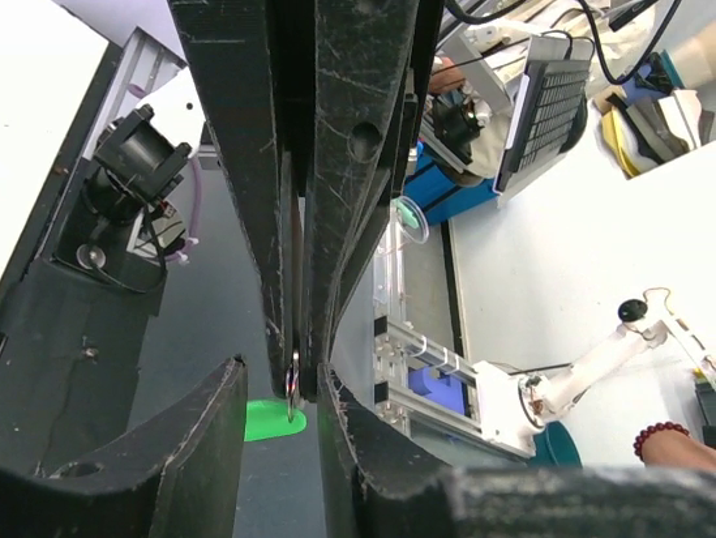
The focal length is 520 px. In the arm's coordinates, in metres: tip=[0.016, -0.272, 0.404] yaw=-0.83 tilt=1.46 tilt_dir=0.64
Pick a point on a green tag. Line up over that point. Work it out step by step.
Green tag: pixel (268, 422)
Spot straight below the gripper: (277, 370)
Offset right in the image ≈ 0.009 m
Offset up in the image ≈ -0.010 m
Image right, in the arm's axes = (cos(yaw), sin(yaw)) = (cos(-0.83), sin(-0.83)) = (0.675, -0.738)
Image up, in the arm's axes = (-sin(yaw), cos(yaw)) = (0.738, 0.675)
Move = offset right × image right + offset up × image up = 0.009 × (0.675, -0.738) + (-0.010) × (0.738, 0.675) = (-0.001, -0.013) m
Goal = tip + move = (0.016, -0.272) + (-0.001, -0.013) = (0.015, -0.285) m
Length of the move = √((-0.001)² + (-0.013)²) = 0.013 m
Already lined up (within 0.02 m)? 0.013 < 0.02, so yes
